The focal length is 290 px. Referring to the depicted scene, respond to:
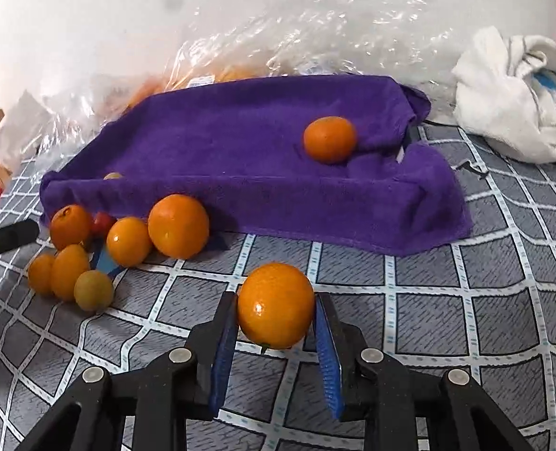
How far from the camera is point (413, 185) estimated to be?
5.60 inches

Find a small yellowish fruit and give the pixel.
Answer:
(113,175)

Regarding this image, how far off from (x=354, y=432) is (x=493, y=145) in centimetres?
25.9

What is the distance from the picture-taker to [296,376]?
11.6 centimetres

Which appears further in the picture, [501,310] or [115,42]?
[115,42]

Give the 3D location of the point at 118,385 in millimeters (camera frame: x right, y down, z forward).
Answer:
(-44, 45, 63)

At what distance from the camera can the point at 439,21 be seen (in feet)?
0.915

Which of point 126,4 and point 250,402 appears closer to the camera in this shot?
point 250,402

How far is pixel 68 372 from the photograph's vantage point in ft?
0.411

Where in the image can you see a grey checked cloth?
(483, 316)

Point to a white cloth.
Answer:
(512, 94)

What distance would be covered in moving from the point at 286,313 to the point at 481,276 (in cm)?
11.3

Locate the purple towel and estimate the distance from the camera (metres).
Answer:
[223, 141], 0.280 metres

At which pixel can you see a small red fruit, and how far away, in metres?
[103, 222], 0.200 metres

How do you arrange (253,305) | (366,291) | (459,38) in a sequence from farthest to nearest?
1. (459,38)
2. (366,291)
3. (253,305)

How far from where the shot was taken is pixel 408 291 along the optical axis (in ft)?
0.446

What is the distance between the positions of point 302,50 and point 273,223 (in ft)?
1.004

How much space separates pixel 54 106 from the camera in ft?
1.199

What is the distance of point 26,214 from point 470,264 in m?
0.446

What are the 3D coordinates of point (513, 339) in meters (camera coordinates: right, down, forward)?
(0.114, 0.055, 0.099)

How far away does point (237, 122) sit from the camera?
309mm

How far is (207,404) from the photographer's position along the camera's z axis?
0.203 feet
